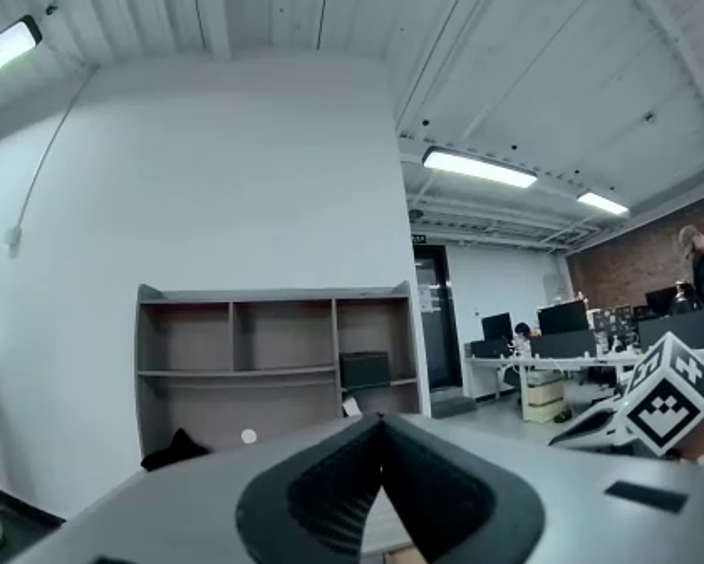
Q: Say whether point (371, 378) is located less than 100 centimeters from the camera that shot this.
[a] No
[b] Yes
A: [b]
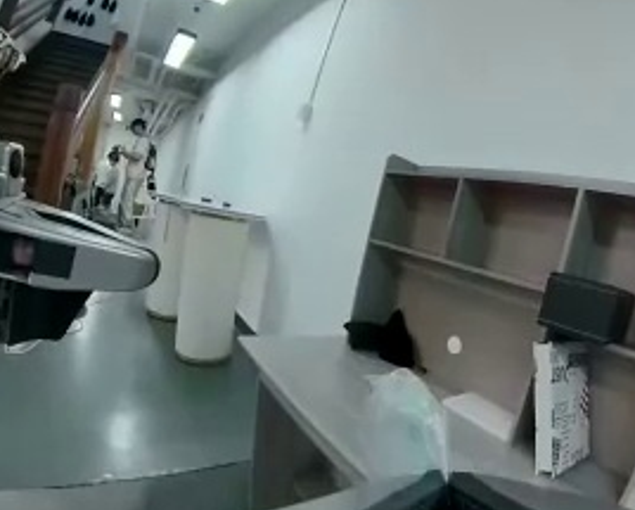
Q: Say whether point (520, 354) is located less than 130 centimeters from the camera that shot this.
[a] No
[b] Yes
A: [b]
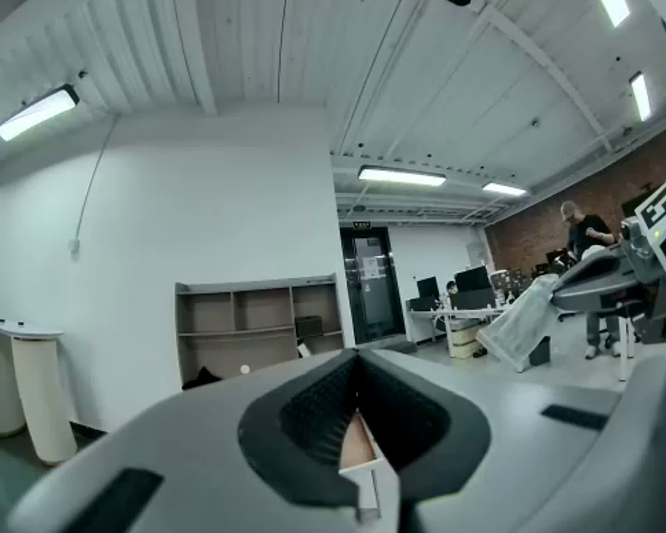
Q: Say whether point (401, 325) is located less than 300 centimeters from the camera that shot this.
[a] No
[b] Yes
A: [a]
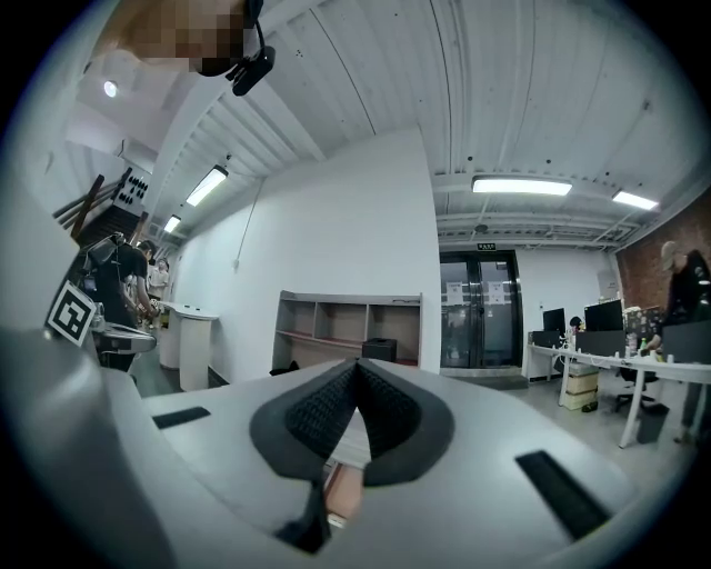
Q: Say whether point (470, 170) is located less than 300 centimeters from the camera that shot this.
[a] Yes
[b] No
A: [a]
